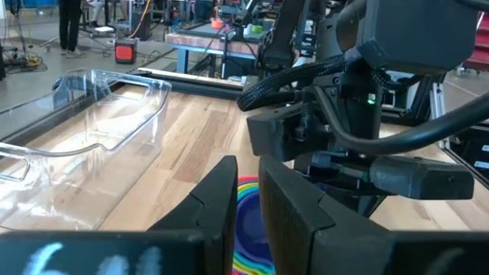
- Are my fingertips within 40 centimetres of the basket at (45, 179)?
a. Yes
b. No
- a. Yes
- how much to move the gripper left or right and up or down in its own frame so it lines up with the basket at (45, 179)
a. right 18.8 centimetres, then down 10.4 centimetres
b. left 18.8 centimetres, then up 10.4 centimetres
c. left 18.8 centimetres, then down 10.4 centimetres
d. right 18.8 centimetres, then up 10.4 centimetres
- c. left 18.8 centimetres, then down 10.4 centimetres
